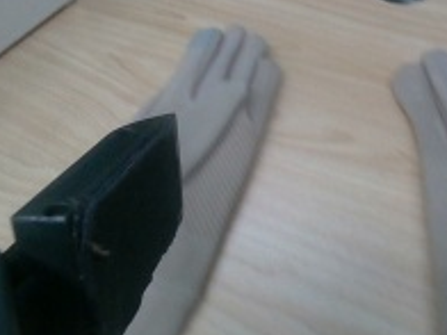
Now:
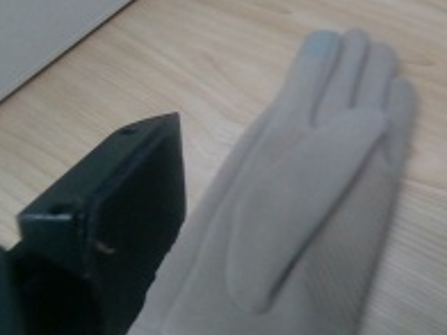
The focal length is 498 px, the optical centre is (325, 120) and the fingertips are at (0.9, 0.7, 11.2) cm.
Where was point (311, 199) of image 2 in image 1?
[188, 151]
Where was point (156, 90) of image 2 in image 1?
[69, 85]
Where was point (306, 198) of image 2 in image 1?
[184, 151]
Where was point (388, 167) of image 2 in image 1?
[252, 124]
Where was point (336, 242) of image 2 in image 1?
[207, 180]
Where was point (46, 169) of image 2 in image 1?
out of view
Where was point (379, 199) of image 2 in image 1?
[244, 147]
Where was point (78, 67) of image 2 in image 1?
[2, 73]
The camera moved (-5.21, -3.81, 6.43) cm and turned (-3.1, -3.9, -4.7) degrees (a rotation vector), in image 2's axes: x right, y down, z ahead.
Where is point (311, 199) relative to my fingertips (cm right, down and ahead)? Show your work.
Match in image 1: (188, 151)
Lens distortion: small
Corrected for the turn = (188, 151) rotated by (3.1, 3.9, 4.7) degrees = (223, 114)
Disparity in x = 223 − 311 = -88 px
Pixels from centre = 223 − 325 = -102 px
Depth = (focal length × move right − pixels from centre × move ahead) ÷ disparity = (498 × (-5.21) − (-102) × 6.43) ÷ (-88) = (-2594.58 − (-655.86)) ÷ (-88) = -1938.72 ÷ (-88) = 22.0 cm
Right of the camera = (x − centre x) × depth ÷ focal length = (311 − 325) × 22.0 ÷ 498 = -0.6 cm
Down from the camera = (y − centre y) × depth ÷ focal length = (199 − 120) × 22.0 ÷ 498 = 3.5 cm
Offset = (right, down, depth) − fingertips = (-0.6, 3.5, 22.0) − (0.9, 0.7, 11.2) = (-1.5, 2.8, 10.8) cm
Is that point where the fingertips would close? no
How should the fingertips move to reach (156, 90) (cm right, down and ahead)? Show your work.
Match in image 1: (69, 85)
Lens distortion: small
Corrected for the turn = (69, 85) rotated by (3.1, 3.9, 4.7) degrees = (114, 40)
Disparity in y = 40 − 90 = -50 px
Pixels from centre = 40 − 120 = -80 px
Depth = (focal length × move down − pixels from centre × move ahead) ÷ disparity = (498 × (-3.81) − (-80) × 6.43) ÷ (-50) = (-1897.38 − (-514.4)) ÷ (-50) = -1382.98 ÷ (-50) = 27.7 cm
Right of the camera = (x − centre x) × depth ÷ focal length = (156 − 325) × 27.7 ÷ 498 = -9.4 cm
Down from the camera = (y − centre y) × depth ÷ focal length = (90 − 120) × 27.7 ÷ 498 = -1.7 cm
Offset = (right, down, depth) − fingertips = (-9.4, -1.7, 27.7) − (0.9, 0.7, 11.2) = (-10.3, -2.4, 16.5) cm
Is that point where the fingertips would close? no
